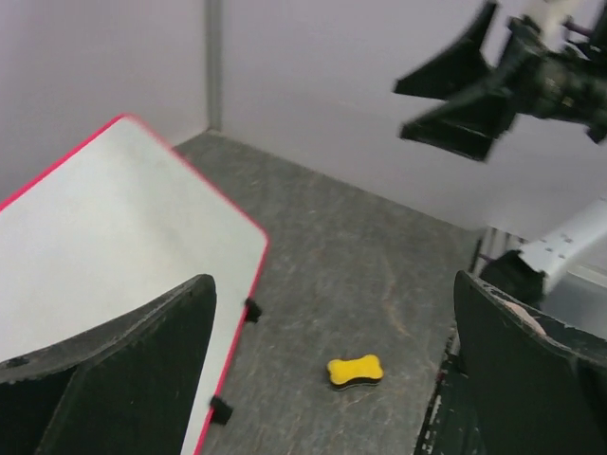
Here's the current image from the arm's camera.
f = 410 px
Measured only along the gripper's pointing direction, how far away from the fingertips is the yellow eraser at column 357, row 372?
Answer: Around 0.120 meters.
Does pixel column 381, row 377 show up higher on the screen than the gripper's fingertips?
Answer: No.
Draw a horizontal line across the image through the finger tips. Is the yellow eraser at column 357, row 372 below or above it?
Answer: Below.
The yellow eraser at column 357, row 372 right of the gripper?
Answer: Yes.
